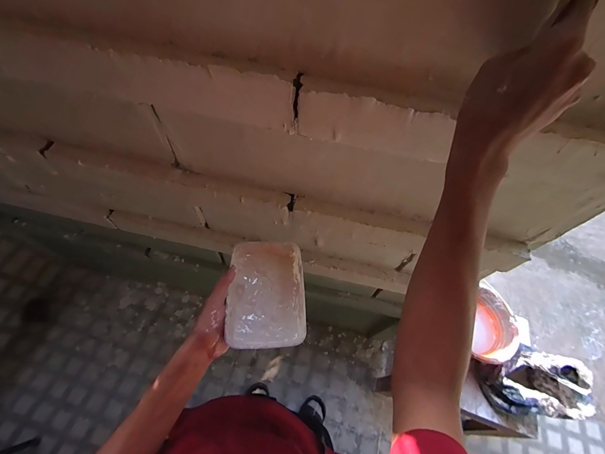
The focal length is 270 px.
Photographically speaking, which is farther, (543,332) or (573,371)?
(543,332)

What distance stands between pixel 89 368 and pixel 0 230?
2.352ft

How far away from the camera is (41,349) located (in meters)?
1.319

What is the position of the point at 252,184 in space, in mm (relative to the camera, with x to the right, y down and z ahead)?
(-108, -94, 589)

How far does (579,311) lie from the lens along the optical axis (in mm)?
1668

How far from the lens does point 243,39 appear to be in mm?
371

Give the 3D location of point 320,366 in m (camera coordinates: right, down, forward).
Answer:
(0.097, 0.732, 1.415)

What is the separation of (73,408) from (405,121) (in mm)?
1732

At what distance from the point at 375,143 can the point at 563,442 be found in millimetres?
1835

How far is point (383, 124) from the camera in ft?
1.261

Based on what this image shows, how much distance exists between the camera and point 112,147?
1.895 feet

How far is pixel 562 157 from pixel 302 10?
1.286 ft

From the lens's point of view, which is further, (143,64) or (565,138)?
(143,64)

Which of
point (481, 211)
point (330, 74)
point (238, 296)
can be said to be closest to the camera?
point (481, 211)

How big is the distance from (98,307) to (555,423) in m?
2.396

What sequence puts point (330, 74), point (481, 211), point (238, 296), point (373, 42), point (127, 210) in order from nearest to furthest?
point (481, 211), point (373, 42), point (330, 74), point (238, 296), point (127, 210)

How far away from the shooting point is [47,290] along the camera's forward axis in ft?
4.502

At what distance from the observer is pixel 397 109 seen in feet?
1.187

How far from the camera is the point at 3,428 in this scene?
1096 mm

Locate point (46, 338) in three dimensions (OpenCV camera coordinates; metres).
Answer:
(-1.269, 0.552, 1.338)

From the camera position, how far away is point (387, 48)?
0.329 meters

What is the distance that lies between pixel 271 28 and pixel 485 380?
1278 millimetres
